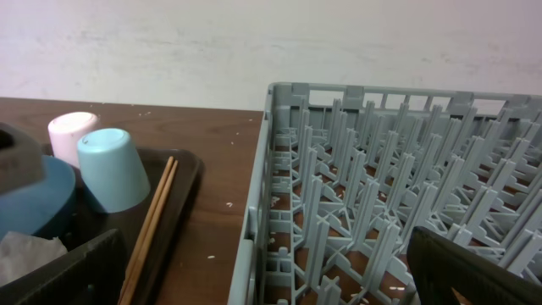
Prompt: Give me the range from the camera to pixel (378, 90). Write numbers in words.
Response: Forty-seven centimetres.

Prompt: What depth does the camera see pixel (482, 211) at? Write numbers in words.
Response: Thirty-two centimetres.

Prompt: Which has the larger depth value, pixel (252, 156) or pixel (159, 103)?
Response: Pixel (159, 103).

